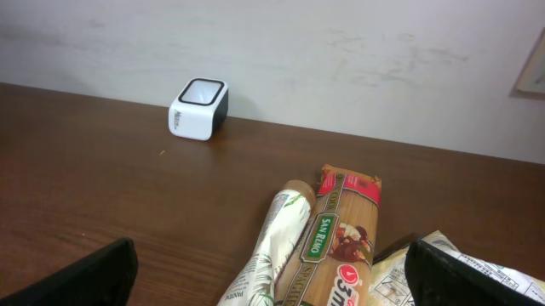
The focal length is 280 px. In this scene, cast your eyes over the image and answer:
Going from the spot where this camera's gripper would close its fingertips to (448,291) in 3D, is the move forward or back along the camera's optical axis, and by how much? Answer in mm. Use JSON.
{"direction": "back", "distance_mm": 21}

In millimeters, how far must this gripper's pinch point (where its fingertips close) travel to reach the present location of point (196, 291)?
210

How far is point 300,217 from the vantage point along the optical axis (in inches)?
12.03

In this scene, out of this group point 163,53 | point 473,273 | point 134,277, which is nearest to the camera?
point 473,273

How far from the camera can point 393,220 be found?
375mm

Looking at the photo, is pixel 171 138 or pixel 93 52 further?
pixel 93 52

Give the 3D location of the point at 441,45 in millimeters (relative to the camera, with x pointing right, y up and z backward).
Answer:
(311, 194, -497)

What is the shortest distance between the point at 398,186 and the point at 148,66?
0.592m

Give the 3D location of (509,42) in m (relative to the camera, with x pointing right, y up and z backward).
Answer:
(0.414, 0.190, -0.473)

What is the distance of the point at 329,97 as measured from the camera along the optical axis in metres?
0.586

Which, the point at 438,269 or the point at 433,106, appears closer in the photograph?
the point at 438,269

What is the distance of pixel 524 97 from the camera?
0.507 m

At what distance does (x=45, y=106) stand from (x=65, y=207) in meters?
0.421

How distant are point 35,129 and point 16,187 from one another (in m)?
0.206

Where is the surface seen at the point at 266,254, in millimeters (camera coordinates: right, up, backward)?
(-3, -89, -240)

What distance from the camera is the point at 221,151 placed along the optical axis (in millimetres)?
508

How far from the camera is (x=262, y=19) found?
21.37 inches

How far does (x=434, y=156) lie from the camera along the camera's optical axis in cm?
54.9

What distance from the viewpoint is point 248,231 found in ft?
1.112

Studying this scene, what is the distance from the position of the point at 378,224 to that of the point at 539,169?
0.422 m

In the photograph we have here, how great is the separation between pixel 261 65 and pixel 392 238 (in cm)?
41.6

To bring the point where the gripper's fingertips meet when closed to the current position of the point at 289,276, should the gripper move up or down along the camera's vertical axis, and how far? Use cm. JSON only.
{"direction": "down", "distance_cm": 8.0}

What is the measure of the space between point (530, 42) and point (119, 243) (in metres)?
0.657

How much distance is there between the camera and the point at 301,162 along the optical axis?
0.494 m

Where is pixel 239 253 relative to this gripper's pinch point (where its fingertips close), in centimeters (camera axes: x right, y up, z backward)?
(-3.4, -7.9, -21.3)

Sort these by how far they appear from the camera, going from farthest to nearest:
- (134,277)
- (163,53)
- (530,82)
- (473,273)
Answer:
(163,53) → (530,82) → (134,277) → (473,273)

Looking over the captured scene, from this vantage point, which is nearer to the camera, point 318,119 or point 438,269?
point 438,269
